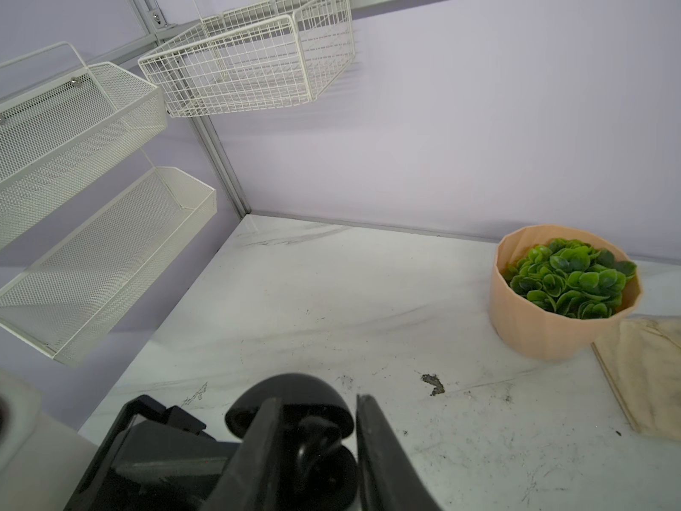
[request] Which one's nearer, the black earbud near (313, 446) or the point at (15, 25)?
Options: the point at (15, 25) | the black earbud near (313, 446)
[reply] the black earbud near (313, 446)
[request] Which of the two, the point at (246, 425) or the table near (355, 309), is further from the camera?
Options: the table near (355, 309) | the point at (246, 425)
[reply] the table near (355, 309)
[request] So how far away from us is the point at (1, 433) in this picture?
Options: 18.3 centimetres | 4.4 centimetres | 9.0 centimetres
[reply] 9.0 centimetres
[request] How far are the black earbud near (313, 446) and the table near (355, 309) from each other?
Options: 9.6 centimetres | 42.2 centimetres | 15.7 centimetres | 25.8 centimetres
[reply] 42.2 centimetres
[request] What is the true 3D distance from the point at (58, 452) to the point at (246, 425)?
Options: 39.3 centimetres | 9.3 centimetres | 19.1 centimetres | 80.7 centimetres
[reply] 9.3 centimetres
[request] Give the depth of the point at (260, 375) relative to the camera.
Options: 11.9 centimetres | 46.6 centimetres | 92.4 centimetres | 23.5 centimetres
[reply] 46.6 centimetres
